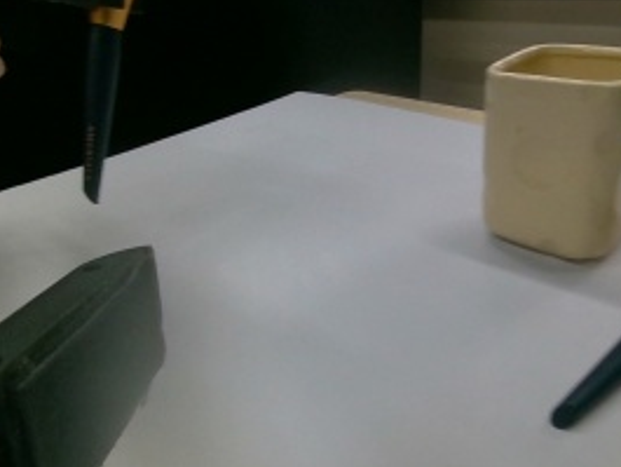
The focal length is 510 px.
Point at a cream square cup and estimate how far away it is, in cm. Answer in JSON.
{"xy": [572, 95], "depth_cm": 25.4}
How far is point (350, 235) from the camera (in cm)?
35.6
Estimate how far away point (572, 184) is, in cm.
27.6
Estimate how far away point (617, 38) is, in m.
1.387
